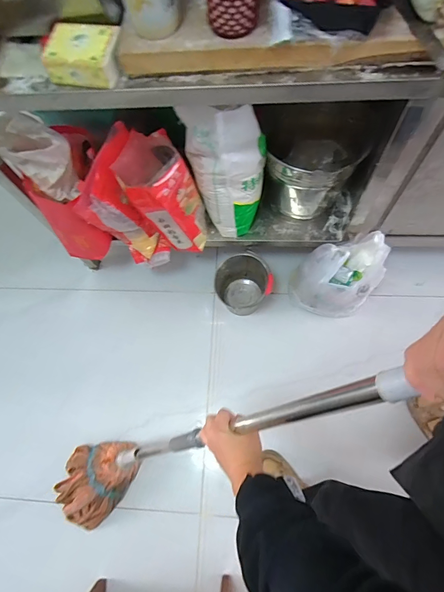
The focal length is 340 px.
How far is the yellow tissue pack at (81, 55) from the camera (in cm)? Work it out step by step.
Opposite edges: (41, 55), (115, 55)
Physical size ≈ 13.4 cm
Size in pixels = 115 - 41 = 74 px
Distance = focal length * physical size / size in pixels = 340 * 13.4 / 74 = 61.6 cm
